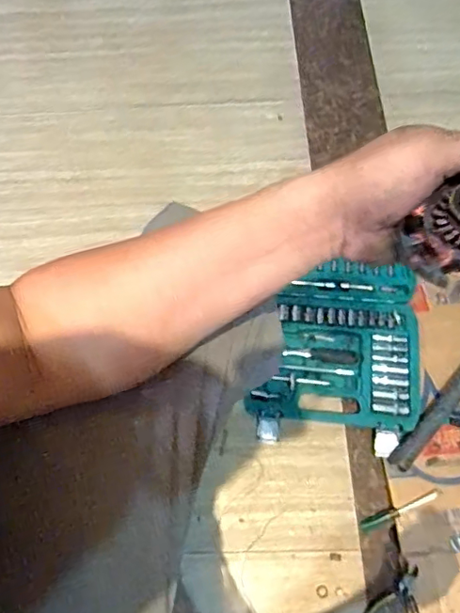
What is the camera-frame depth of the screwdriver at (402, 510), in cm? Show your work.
Opposite edges: (359, 528), (439, 493)
Actual size parallel to the image plane ≈ 12.0 cm
Size in pixels = √((439 − 359)² + (528 − 493)²) = 87 px
Focal length ≈ 530 px
Depth = focal length × actual size ÷ size in pixels = 530 × 12.0 ÷ 87 = 73.1 cm
